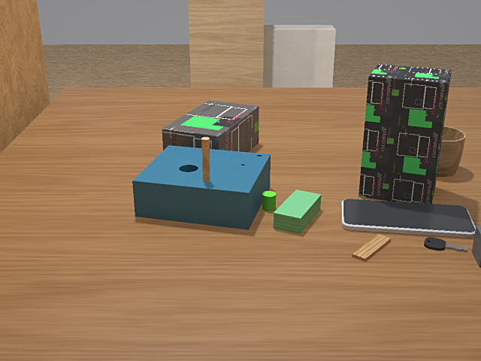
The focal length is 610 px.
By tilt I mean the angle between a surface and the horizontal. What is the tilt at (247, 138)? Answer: about 90 degrees
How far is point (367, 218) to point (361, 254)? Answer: about 3.3 inches
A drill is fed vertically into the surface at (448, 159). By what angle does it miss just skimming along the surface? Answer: about 4 degrees
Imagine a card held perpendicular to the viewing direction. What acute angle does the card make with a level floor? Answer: about 66 degrees
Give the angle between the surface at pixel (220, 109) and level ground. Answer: about 0 degrees
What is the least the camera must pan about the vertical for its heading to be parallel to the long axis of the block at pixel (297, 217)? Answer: about 26 degrees
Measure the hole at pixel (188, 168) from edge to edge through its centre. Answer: about 1.0 inches
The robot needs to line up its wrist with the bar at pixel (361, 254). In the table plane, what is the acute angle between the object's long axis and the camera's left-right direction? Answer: about 50 degrees
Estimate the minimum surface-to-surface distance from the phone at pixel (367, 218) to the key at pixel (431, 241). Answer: about 0.3 inches
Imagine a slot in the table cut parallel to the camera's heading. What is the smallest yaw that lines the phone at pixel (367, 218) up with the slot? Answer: about 82 degrees
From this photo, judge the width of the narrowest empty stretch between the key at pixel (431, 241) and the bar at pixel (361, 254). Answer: about 1.5 inches
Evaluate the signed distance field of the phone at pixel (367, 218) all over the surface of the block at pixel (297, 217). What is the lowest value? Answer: about 1.1 inches
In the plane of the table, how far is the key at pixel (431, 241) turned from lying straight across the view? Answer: about 25 degrees
